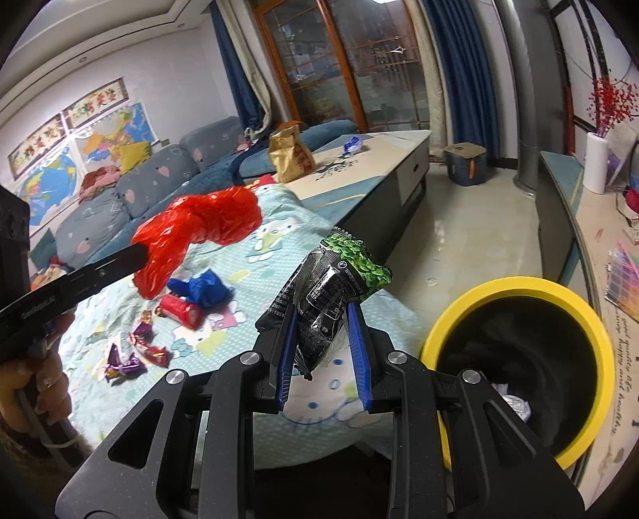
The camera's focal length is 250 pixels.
pixel (370,46) camera distance: 167 centimeters
closer: pixel (192,362) or pixel (405,237): pixel (192,362)
distance camera to pixel (383,303): 27 centimeters
camera-to-pixel (324,450) distance: 18 centimeters
